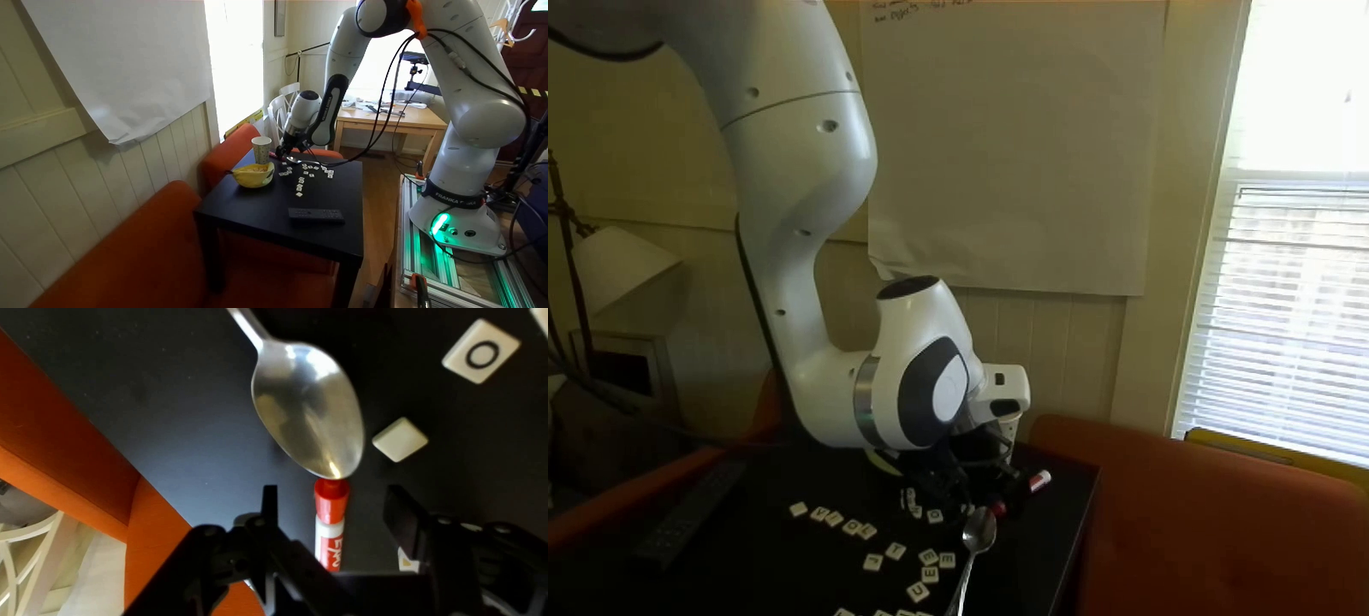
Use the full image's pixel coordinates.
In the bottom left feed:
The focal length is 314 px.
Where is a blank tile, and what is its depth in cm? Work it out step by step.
Location: (400, 440)
Edge pixels: (383, 452), (417, 428)
Size in the image = sqrt((417 - 383)^2 + (452 - 428)^2) = 42 px
Actual size: about 1.9 cm
Depth = focal length * actual size / size in the image = 314 * 1.9 / 42 = 14.2 cm
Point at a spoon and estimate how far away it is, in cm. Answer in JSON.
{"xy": [308, 410], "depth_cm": 13.2}
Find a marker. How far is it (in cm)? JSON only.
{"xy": [330, 530], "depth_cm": 18.4}
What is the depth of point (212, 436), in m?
0.162
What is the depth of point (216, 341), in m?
0.127
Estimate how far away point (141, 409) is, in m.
0.154
